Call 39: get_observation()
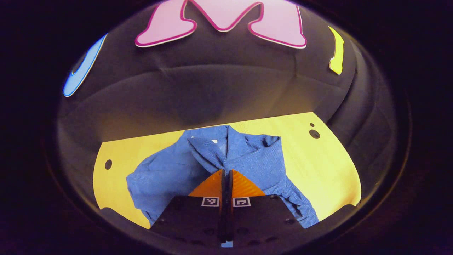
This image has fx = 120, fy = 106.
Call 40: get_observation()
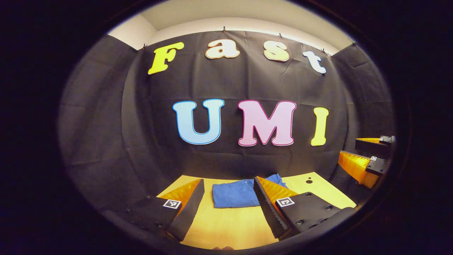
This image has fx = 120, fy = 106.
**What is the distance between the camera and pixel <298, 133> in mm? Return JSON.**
{"estimate_mm": 632}

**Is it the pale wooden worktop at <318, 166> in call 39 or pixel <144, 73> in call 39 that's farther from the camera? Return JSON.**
{"estimate": "pale wooden worktop at <318, 166> in call 39"}

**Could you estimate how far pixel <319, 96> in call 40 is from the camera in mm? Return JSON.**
{"estimate_mm": 562}

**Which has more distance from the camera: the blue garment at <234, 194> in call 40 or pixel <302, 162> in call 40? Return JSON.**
{"estimate": "pixel <302, 162> in call 40"}

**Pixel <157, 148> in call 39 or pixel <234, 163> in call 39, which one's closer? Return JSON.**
{"estimate": "pixel <234, 163> in call 39"}

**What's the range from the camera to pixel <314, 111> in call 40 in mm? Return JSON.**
{"estimate_mm": 589}

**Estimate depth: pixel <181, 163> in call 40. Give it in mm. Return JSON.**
{"estimate_mm": 775}

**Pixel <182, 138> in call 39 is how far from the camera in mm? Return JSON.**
{"estimate_mm": 336}

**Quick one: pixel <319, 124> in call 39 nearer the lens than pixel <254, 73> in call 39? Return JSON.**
{"estimate": false}

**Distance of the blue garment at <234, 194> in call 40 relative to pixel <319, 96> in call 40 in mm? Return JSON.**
{"estimate_mm": 922}

